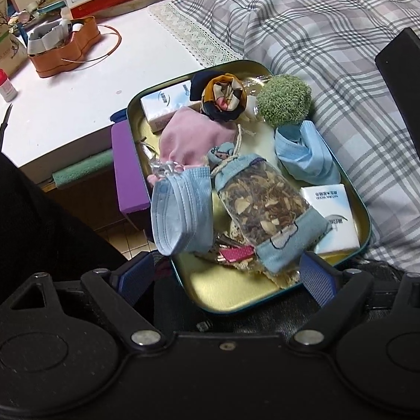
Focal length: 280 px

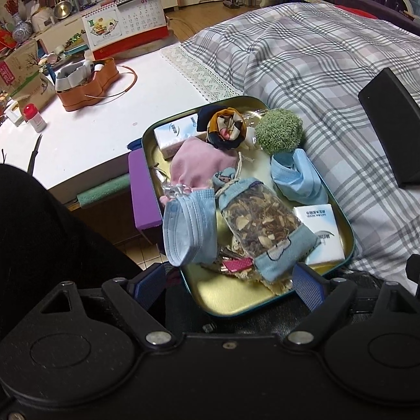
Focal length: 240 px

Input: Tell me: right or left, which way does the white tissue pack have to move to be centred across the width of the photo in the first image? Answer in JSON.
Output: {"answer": "left"}
